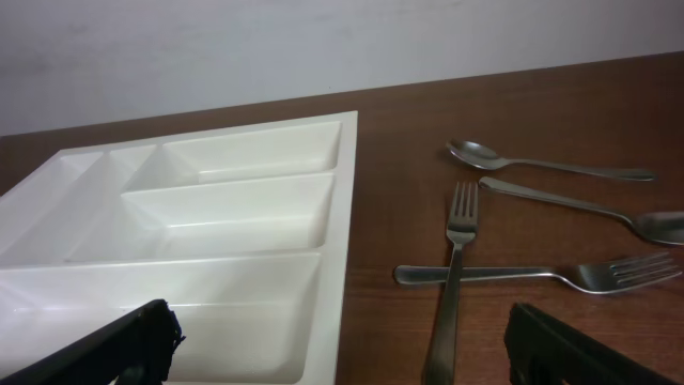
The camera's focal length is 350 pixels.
Prompt: The fork @ (462, 226) would vanish from the frame earliest under a pan in which direction, right or left? Format: JSON
Response: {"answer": "left"}

Prompt: In the camera's view, which way, right or left, should the fork @ (462, 226) be pushed to move it toward the gripper? Format: JSON
Response: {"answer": "left"}

